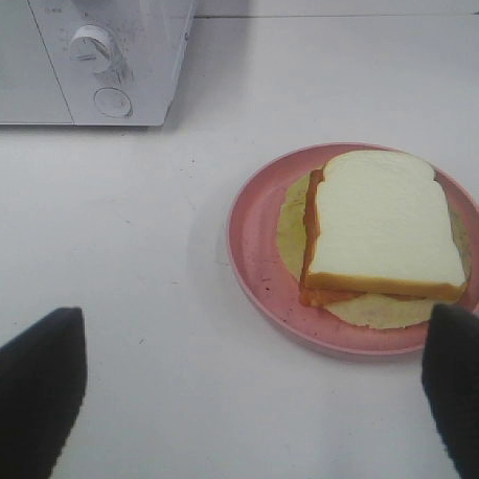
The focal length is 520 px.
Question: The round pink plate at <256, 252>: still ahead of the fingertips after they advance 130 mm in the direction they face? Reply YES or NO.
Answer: YES

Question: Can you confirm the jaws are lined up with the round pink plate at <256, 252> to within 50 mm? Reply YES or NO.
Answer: NO

